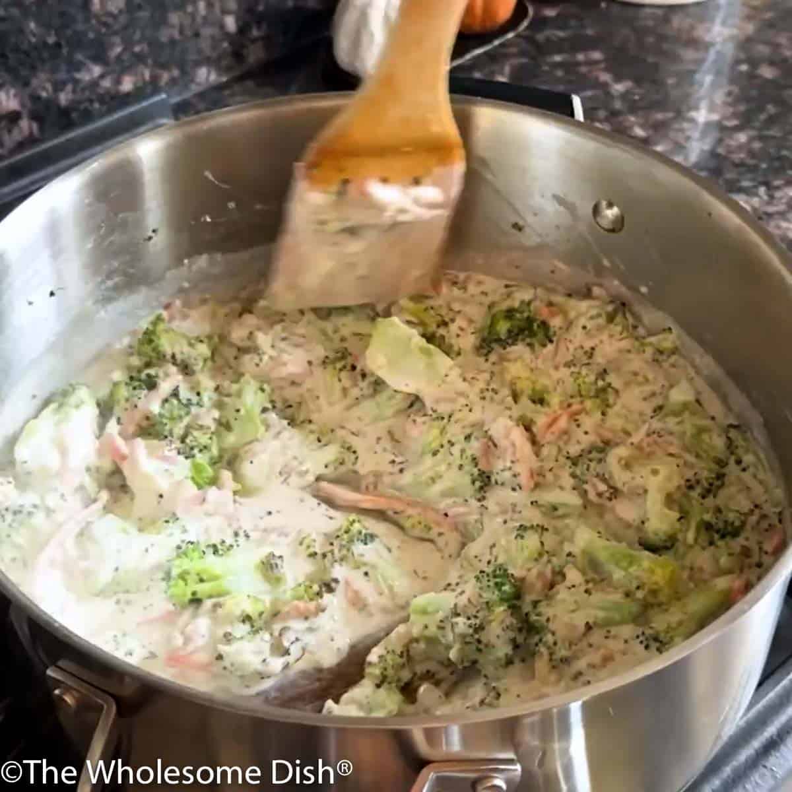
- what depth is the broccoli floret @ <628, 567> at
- 57.9 cm
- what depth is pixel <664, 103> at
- 75.9 cm
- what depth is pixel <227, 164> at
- 65.4 cm
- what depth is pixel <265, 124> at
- 64.8 cm
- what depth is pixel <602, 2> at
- 83.1 cm
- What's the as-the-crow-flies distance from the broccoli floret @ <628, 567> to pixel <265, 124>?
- 21.7 cm
